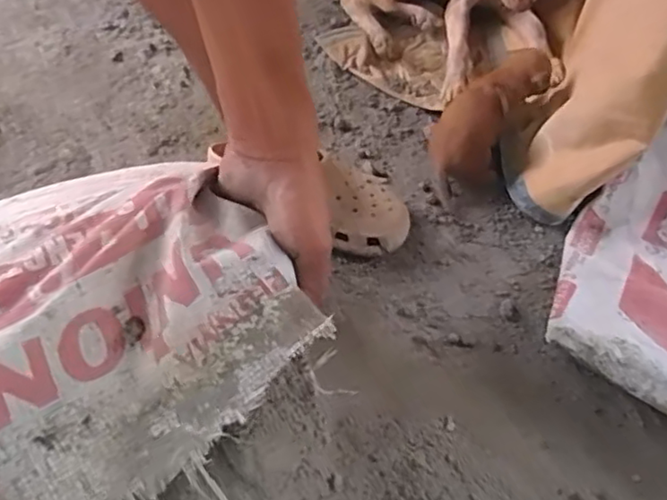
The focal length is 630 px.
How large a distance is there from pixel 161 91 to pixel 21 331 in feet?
2.192

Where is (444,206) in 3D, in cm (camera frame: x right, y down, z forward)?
(15.0, -5.9, 84.0)

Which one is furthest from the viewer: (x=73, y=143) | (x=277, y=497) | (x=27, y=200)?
(x=73, y=143)

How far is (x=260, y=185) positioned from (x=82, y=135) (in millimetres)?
586

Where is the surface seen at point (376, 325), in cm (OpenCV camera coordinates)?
(5.0, 8.5, 71.7)

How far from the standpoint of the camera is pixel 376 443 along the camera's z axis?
23.61 inches

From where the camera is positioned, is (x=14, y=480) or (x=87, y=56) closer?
(x=14, y=480)

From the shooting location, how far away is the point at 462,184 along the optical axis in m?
0.876

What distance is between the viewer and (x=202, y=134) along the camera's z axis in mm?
934

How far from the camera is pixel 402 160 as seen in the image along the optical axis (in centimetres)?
90.3

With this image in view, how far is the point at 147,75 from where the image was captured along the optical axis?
995 millimetres

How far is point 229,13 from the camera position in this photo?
0.357m

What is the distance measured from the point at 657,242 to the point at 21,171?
32.99 inches

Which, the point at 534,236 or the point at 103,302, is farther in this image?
the point at 534,236

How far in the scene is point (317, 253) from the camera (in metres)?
0.418

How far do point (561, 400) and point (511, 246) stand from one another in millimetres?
220

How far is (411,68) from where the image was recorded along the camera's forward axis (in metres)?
1.038

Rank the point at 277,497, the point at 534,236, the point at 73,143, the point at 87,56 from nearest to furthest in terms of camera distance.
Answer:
1. the point at 277,497
2. the point at 534,236
3. the point at 73,143
4. the point at 87,56

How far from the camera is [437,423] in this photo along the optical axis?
24.58 inches

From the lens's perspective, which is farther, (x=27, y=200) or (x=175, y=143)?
(x=175, y=143)

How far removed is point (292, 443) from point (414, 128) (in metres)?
0.633

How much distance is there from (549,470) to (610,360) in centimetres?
12.0

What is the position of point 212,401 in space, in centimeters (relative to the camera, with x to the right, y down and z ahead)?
(-7.1, 9.0, 38.4)
